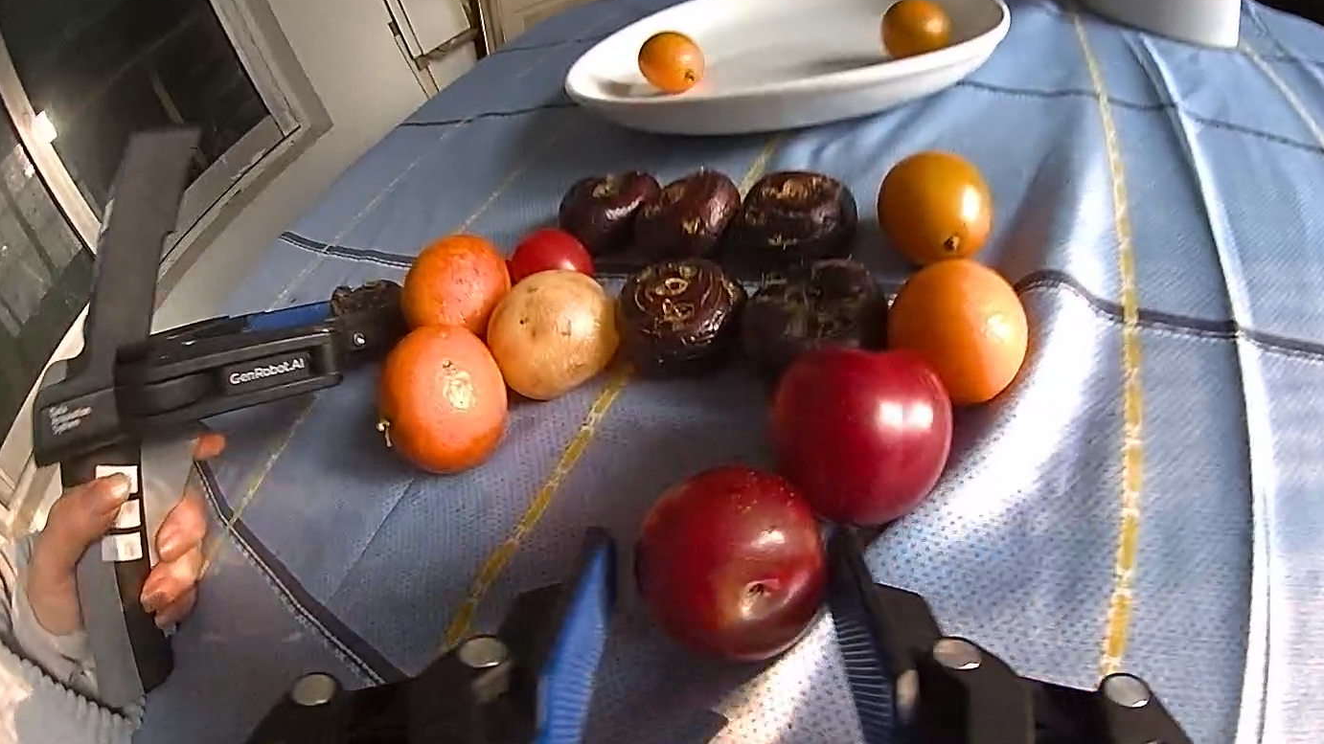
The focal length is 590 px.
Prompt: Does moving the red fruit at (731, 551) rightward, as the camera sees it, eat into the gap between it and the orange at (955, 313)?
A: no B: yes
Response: B

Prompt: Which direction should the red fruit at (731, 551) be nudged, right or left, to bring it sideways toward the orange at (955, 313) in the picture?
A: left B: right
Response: B

